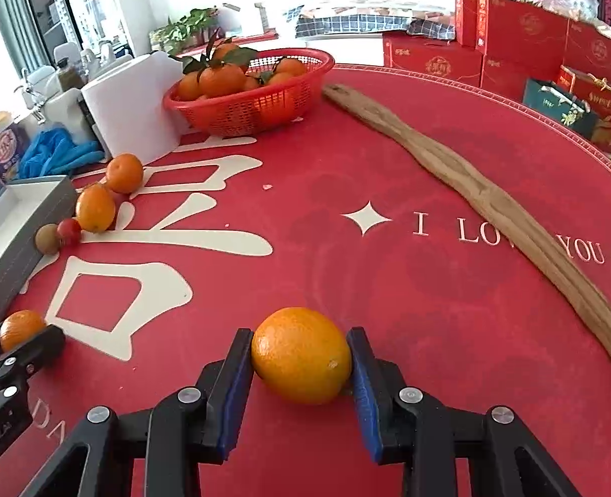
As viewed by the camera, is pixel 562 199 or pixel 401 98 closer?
pixel 562 199

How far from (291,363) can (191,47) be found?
6.730 ft

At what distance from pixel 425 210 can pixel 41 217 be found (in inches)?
12.00

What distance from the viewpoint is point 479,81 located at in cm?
102.8

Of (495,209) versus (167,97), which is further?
(167,97)

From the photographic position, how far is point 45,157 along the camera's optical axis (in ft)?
0.917

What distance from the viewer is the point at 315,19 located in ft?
3.795

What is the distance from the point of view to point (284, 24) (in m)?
1.259

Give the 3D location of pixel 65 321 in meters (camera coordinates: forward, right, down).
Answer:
(0.154, -0.157, 0.046)

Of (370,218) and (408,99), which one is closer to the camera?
(370,218)

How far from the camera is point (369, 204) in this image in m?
0.185

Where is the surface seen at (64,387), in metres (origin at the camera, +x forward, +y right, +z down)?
(0.123, -0.136, 0.078)

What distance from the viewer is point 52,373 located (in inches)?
5.08

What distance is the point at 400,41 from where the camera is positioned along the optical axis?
41.72 inches

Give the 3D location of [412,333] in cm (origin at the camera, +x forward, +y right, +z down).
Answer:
(12.7, 4.7, 3.7)

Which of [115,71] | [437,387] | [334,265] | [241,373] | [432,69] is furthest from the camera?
[432,69]

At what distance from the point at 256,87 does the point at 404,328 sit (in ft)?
0.807

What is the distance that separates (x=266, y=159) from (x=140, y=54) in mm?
2024

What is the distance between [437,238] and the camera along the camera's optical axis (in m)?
0.160

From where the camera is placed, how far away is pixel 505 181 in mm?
186

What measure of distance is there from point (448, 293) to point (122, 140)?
0.291m

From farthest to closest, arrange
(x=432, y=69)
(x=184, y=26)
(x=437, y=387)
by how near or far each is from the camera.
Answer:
1. (x=184, y=26)
2. (x=432, y=69)
3. (x=437, y=387)

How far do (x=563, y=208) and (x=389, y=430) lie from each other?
0.203 meters
